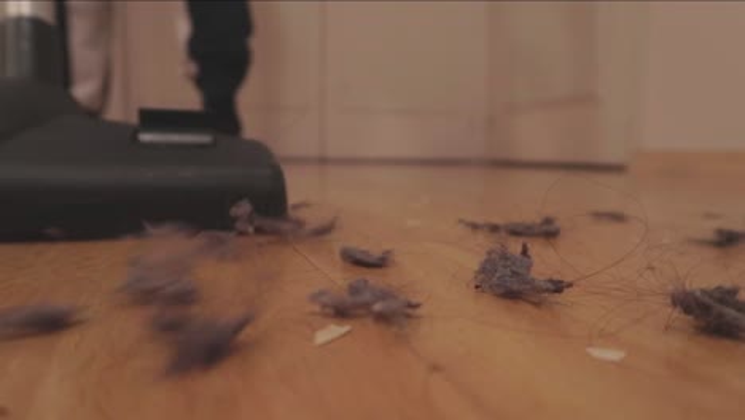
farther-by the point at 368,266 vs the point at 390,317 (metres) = 0.10
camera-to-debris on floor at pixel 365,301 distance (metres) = 0.42
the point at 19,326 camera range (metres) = 0.40
